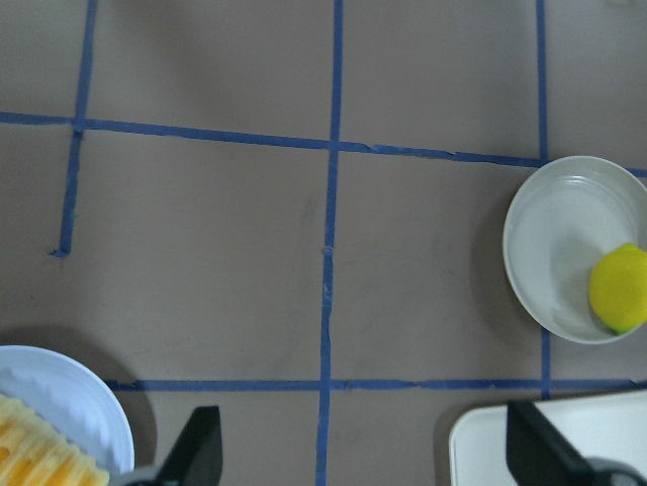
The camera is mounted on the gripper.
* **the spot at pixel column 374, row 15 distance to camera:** 502 mm
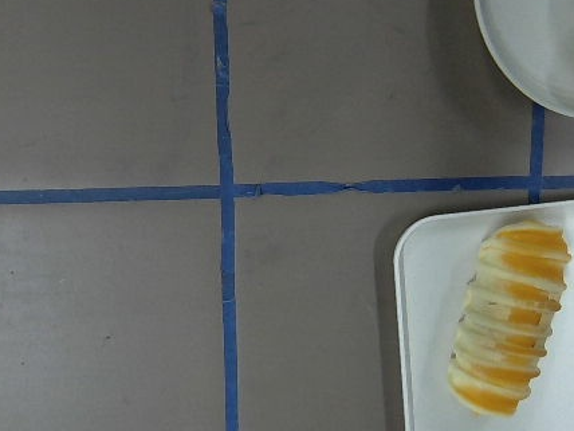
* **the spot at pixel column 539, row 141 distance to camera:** 489 mm
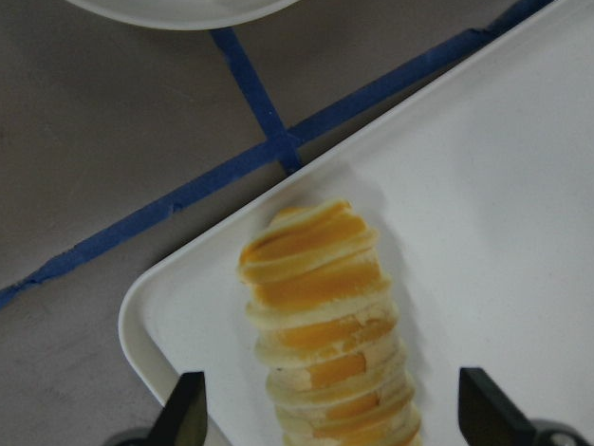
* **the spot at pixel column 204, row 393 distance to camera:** 146 mm
